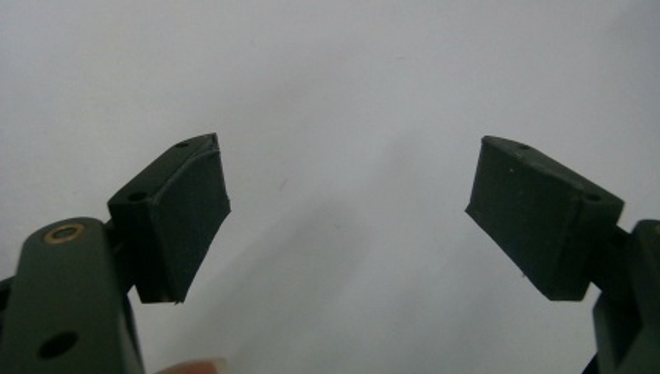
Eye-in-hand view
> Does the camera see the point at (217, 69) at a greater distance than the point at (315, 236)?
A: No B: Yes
B
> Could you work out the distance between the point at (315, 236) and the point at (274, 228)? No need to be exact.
16 mm
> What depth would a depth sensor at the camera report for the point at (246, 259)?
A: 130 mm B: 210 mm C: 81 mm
A
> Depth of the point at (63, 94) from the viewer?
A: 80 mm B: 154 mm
B
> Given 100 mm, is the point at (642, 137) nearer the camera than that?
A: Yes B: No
B
